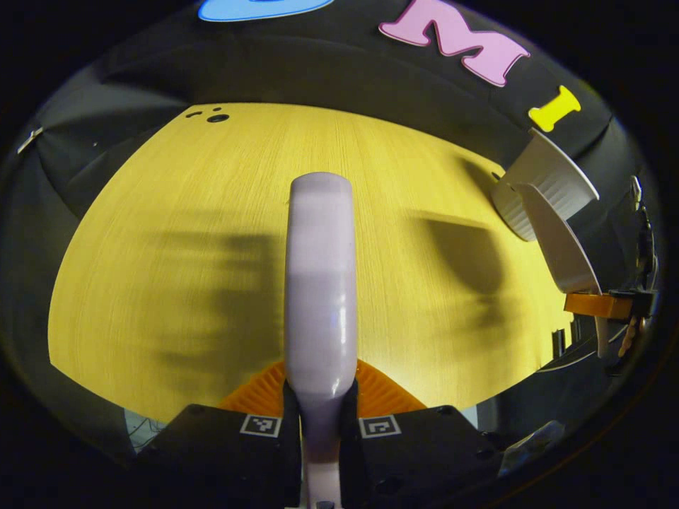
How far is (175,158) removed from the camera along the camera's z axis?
29.2 centimetres

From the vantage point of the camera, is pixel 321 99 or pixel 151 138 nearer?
pixel 151 138

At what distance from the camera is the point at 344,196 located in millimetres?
129

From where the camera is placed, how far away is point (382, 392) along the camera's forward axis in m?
0.093

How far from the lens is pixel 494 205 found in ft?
1.515

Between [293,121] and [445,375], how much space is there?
0.603 meters

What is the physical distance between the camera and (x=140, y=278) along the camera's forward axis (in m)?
0.183

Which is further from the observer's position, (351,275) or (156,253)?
(156,253)

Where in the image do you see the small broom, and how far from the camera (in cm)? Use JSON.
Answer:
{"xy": [320, 276], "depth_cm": 11.1}

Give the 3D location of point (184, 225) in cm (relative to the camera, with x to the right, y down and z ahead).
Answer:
(-19.4, -4.4, 23.5)

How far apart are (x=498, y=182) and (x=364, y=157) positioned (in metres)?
0.377

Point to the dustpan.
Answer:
[563,244]

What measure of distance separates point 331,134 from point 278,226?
1.007ft

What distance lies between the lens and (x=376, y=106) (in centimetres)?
50.7

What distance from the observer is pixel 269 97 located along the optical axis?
0.459 meters

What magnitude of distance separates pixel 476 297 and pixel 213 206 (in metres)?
0.404

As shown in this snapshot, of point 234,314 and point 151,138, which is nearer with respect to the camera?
point 234,314

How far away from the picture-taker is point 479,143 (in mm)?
600

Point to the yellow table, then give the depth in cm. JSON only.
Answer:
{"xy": [163, 233], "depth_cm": 22.0}

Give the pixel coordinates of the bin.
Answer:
(548, 180)

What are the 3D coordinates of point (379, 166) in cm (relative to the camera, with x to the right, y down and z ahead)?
(7.9, -19.0, 39.9)
